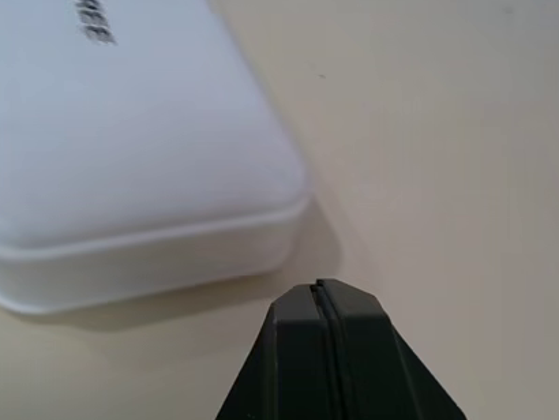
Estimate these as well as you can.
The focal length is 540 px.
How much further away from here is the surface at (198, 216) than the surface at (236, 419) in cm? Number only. 4
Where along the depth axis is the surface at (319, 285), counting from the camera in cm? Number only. 9
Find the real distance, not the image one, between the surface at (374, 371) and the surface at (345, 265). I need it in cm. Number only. 9
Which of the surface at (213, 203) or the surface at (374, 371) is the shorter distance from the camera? surface at (374, 371)
